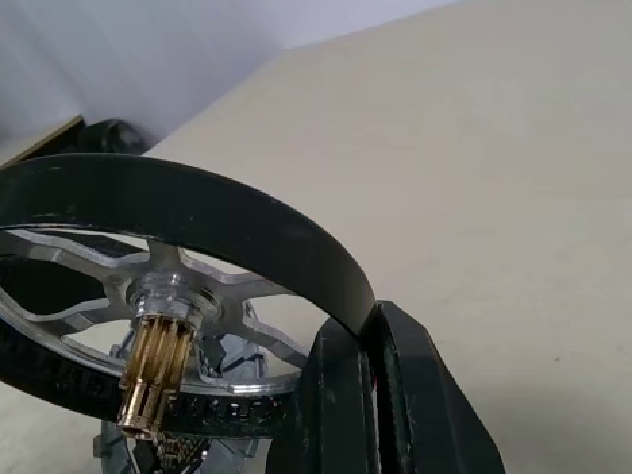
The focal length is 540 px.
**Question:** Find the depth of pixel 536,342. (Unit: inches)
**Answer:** That's 7.7 inches.

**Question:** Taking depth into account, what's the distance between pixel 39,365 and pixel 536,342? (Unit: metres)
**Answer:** 0.164 metres or so.

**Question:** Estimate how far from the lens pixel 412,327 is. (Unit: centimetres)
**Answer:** It's about 8.4 centimetres away.

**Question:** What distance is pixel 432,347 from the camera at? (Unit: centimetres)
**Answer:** Depth: 7.9 centimetres.

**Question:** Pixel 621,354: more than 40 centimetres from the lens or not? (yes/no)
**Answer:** no

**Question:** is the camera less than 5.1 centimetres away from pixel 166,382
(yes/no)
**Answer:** no

